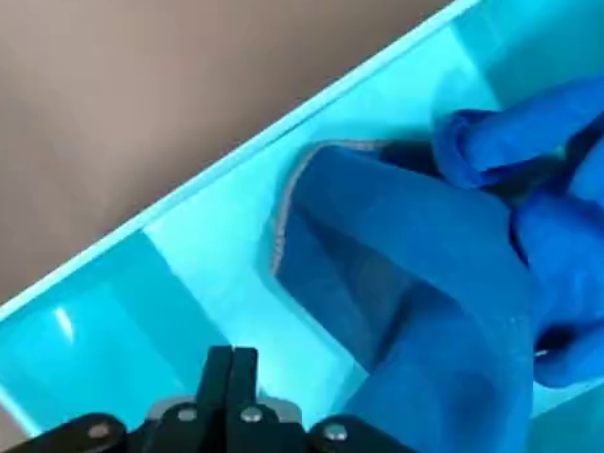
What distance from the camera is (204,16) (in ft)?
0.814

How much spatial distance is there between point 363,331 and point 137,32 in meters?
0.196

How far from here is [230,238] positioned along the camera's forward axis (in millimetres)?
276

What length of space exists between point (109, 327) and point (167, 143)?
10.0cm

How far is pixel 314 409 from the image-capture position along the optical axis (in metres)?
0.304

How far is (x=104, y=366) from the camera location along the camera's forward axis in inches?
9.43

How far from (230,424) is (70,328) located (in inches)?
6.19

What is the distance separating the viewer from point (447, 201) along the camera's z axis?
238 millimetres

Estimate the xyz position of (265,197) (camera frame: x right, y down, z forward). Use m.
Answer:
(-0.019, -0.015, 0.271)

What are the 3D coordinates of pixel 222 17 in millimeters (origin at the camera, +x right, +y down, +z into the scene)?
(-40, -104, 249)

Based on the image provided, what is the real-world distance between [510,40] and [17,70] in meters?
0.250

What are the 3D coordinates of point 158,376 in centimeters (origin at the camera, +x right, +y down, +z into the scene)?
(-7.8, 8.1, 27.4)

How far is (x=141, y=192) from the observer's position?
26.9cm

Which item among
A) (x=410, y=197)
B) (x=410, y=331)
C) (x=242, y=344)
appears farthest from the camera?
(x=242, y=344)

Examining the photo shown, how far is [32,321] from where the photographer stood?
0.213m

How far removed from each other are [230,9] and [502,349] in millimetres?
202

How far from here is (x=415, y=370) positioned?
0.811 feet

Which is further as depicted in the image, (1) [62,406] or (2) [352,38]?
(2) [352,38]

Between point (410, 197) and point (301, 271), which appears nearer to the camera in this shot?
point (410, 197)

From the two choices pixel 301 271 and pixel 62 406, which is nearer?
pixel 62 406

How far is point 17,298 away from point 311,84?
0.167 m

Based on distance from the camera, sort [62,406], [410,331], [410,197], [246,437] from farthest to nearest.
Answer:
1. [410,331]
2. [410,197]
3. [62,406]
4. [246,437]

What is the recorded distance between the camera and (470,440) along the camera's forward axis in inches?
8.55
